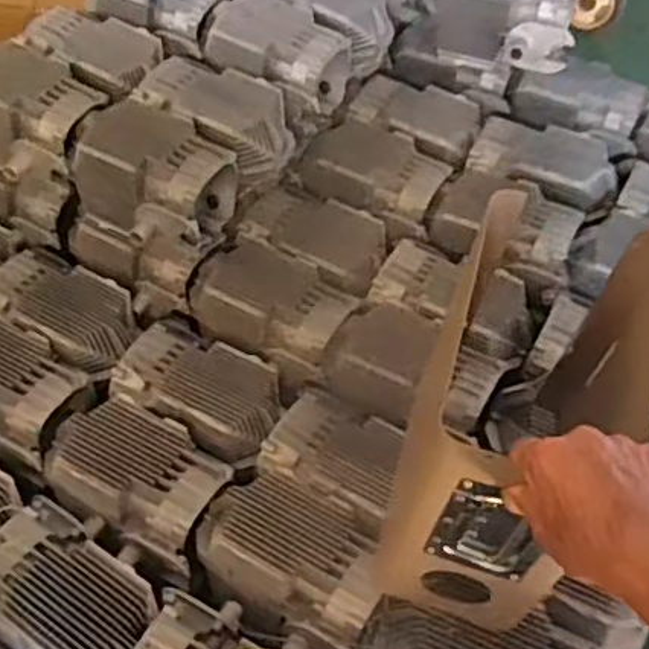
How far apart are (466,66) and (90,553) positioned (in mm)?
934

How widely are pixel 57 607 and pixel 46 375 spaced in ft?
0.94

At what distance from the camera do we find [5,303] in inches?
41.04

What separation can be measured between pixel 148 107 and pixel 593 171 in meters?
0.62

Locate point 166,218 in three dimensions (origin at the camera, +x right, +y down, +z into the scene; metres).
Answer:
(-0.190, -0.126, 1.027)

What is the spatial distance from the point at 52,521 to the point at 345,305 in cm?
44.7

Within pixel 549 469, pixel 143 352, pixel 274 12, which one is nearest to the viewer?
pixel 549 469

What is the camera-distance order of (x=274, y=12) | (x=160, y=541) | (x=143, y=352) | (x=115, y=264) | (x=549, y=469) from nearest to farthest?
(x=549, y=469), (x=160, y=541), (x=143, y=352), (x=115, y=264), (x=274, y=12)

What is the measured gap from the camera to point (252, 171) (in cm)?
112.7

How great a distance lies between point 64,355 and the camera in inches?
39.25

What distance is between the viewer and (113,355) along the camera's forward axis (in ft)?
3.40

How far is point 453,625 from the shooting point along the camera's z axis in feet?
2.65

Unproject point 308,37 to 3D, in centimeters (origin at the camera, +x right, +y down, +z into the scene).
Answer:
(-2.7, -39.3, 123.0)

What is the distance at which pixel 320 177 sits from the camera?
124.5 centimetres

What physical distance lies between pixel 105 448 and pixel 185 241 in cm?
27.3

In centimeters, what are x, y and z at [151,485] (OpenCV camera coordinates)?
(-18.7, 17.3, 90.0)

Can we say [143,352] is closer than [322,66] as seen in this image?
Yes

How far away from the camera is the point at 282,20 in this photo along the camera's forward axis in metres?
1.25

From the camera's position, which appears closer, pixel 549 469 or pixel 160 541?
pixel 549 469

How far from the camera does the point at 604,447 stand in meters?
0.54

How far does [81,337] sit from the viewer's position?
1.01 meters

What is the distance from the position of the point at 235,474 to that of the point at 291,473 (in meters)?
0.07

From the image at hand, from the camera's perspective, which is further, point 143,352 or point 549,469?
point 143,352
